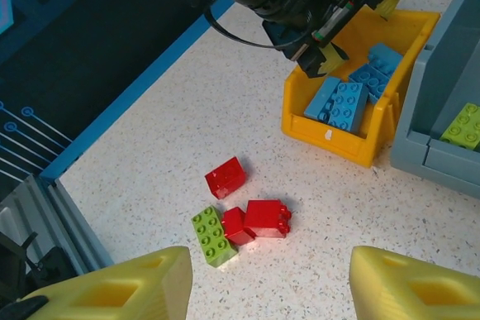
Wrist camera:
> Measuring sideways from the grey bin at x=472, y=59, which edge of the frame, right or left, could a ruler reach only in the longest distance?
Left.
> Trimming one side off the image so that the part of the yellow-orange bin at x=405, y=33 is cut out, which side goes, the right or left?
Right.
